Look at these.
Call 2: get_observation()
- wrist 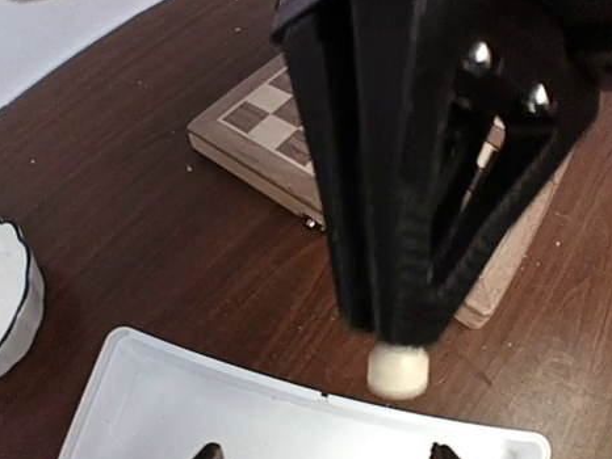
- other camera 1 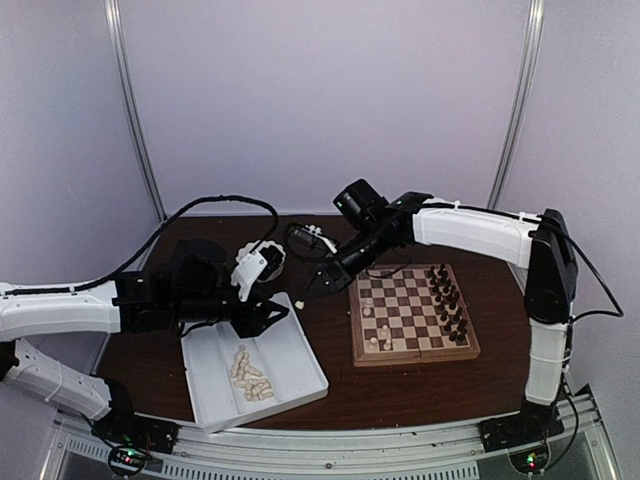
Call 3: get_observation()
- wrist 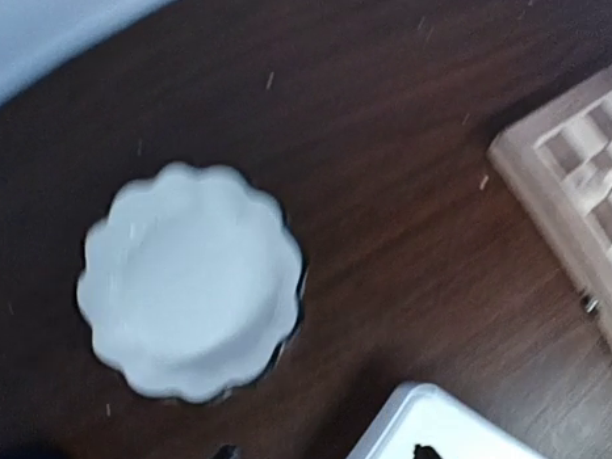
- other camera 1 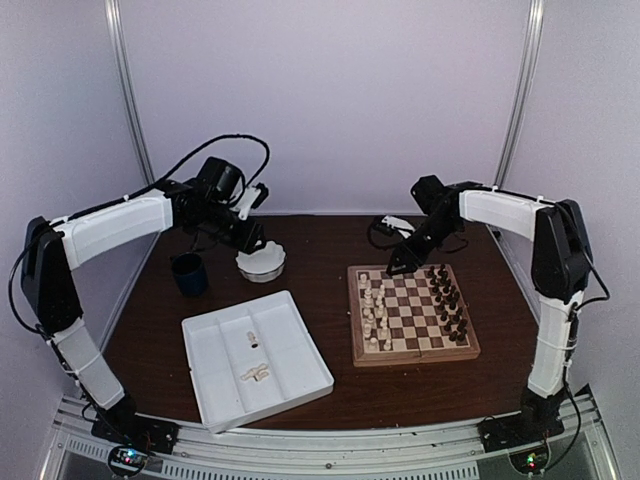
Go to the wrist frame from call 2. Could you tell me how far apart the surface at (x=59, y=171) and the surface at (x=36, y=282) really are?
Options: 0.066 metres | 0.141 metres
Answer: 0.141 metres
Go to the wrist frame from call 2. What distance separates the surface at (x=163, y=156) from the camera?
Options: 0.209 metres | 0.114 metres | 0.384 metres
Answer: 0.384 metres
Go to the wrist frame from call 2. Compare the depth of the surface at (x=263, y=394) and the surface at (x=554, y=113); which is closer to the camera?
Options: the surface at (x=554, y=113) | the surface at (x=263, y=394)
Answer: the surface at (x=554, y=113)
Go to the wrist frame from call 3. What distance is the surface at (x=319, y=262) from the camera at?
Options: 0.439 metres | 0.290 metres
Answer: 0.290 metres
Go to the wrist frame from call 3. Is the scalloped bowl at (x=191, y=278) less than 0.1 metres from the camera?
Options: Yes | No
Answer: No
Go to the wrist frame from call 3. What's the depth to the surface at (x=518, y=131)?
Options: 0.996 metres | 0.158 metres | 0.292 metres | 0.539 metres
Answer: 0.292 metres
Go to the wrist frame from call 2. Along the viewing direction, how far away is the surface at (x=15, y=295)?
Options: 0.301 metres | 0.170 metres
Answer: 0.301 metres
